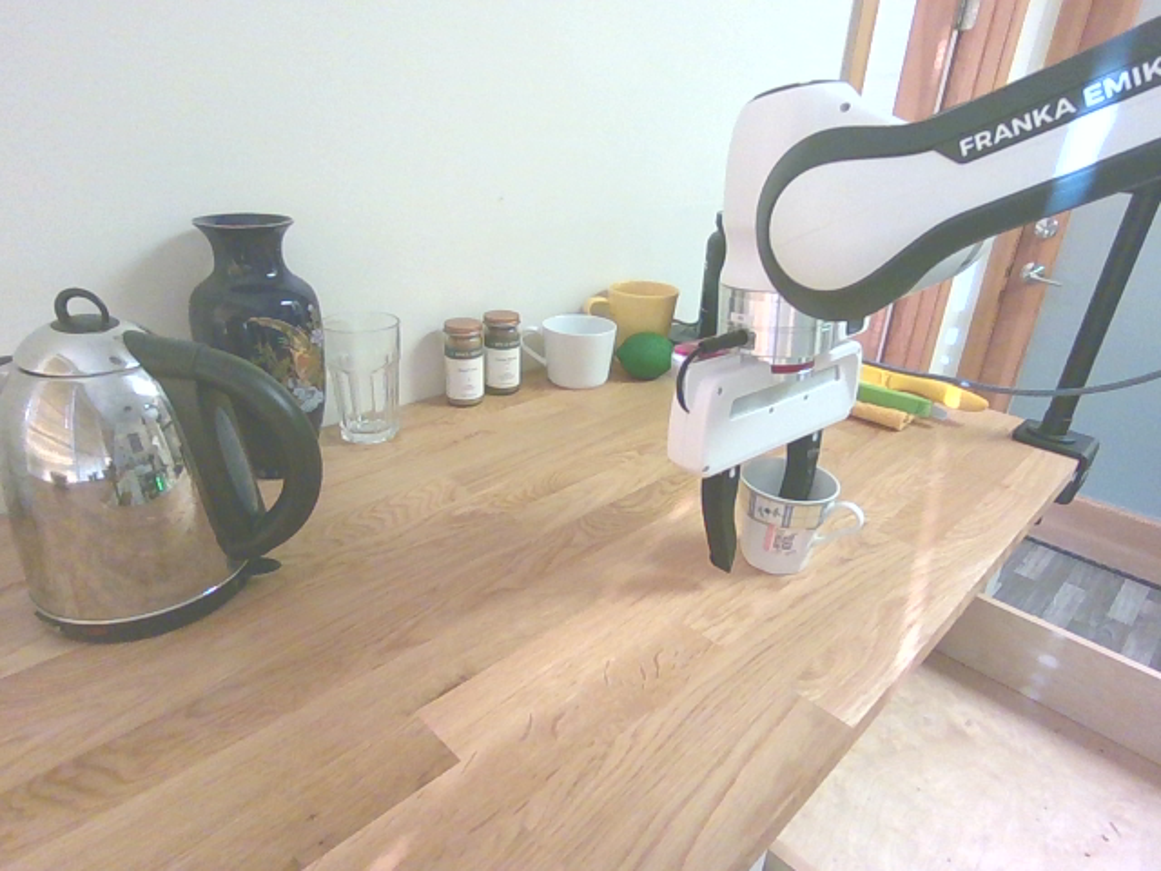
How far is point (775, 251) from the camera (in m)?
0.382
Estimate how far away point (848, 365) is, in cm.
58.3
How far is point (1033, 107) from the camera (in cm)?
30.2
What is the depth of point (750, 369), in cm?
50.3
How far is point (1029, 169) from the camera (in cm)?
30.9
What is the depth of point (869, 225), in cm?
34.7
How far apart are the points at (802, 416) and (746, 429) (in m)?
0.070
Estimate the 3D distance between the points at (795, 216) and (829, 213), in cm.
1.8
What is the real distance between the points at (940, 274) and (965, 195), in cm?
9.0
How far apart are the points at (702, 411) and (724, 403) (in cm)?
2.0
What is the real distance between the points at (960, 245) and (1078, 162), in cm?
5.4
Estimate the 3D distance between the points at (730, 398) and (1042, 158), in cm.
23.6
